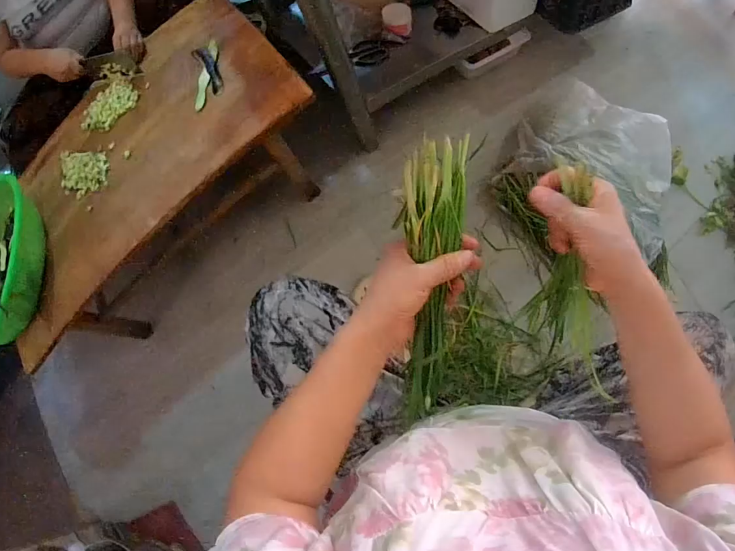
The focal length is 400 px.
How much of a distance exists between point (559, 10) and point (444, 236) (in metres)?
0.820

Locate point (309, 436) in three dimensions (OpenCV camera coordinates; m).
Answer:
(-0.051, 0.137, 0.321)

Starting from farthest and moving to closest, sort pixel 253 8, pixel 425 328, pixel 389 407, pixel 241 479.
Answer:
pixel 253 8 > pixel 389 407 > pixel 425 328 > pixel 241 479

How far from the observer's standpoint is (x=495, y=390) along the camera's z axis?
80.9cm

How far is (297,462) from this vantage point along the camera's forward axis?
1.021 feet

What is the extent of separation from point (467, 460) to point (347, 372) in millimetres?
134

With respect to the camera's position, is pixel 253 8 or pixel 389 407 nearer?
pixel 389 407

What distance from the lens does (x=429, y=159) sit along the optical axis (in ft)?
1.057

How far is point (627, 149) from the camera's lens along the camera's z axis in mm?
731

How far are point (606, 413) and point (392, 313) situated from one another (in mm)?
333

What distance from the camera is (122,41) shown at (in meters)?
0.691

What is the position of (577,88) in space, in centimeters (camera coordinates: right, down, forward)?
(47.9, -43.8, 76.2)

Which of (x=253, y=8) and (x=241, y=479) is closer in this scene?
(x=241, y=479)

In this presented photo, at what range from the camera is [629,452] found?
1.298ft

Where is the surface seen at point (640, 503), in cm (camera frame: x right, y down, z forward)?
(19.5, 17.1, 20.6)

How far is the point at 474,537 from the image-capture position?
21.2 centimetres

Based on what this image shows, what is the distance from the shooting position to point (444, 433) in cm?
35.0

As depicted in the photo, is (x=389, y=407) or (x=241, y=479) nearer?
(x=241, y=479)

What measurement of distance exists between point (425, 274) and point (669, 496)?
1.000 ft

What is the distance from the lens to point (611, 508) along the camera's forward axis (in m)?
0.203

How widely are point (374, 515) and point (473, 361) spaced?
2.032ft

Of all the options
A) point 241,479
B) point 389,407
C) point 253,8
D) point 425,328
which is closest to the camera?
point 241,479

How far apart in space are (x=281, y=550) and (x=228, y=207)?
0.717 meters
